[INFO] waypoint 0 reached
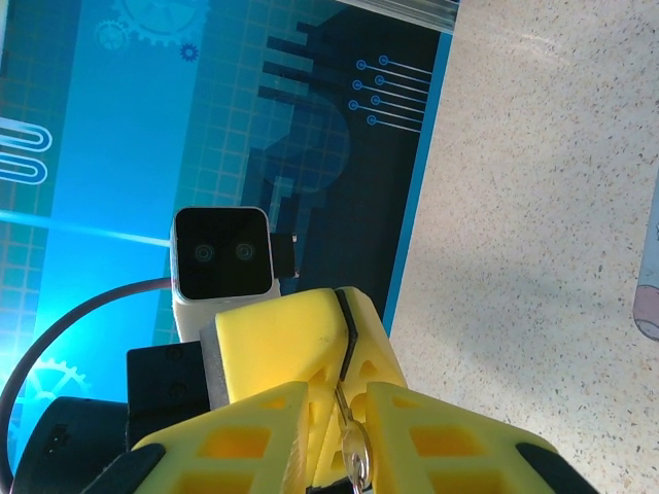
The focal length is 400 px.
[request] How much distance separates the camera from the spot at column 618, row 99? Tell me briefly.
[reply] Estimated at 31.9 centimeters.
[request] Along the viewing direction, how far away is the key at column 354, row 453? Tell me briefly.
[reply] About 9.3 centimeters.
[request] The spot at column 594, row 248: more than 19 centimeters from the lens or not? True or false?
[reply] True.
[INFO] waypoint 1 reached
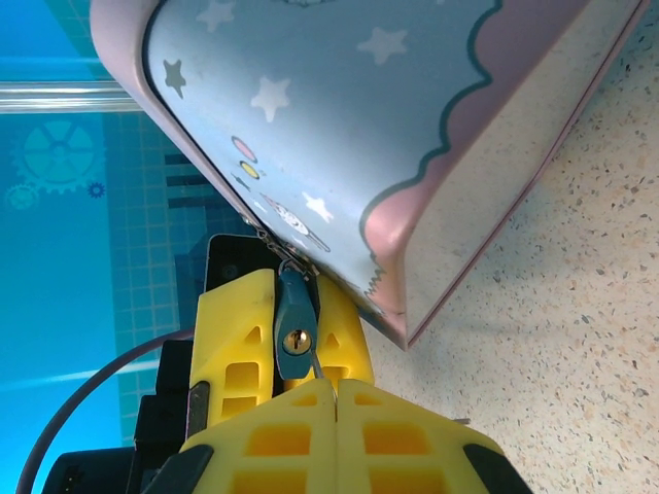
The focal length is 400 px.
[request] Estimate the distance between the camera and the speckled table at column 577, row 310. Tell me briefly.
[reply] Close to 20.3 centimeters.
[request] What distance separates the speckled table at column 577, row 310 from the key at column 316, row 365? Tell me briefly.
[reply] ~15.5 centimeters
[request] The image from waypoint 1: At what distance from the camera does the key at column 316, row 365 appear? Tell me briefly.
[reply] About 11.9 centimeters.
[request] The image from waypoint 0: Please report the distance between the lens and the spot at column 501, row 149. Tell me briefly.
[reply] Approximately 46.9 centimeters.
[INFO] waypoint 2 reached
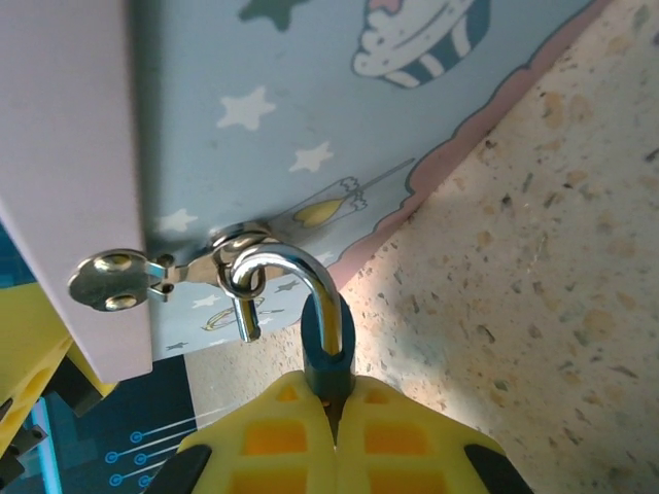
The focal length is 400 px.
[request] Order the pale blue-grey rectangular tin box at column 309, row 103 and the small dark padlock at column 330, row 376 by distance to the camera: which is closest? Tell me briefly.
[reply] That's the pale blue-grey rectangular tin box.
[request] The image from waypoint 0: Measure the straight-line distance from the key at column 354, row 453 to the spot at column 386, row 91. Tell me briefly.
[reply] Best guess: 74.0 centimeters.
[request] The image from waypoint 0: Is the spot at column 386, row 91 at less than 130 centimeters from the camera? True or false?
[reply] True.
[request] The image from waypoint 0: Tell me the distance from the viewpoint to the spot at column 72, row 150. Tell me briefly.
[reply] 65.6 centimeters or so.
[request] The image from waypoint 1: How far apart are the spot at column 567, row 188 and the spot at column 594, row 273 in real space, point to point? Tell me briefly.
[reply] Approximately 4.4 centimeters.
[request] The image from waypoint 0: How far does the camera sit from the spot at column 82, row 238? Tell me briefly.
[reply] About 67.3 centimeters from the camera.
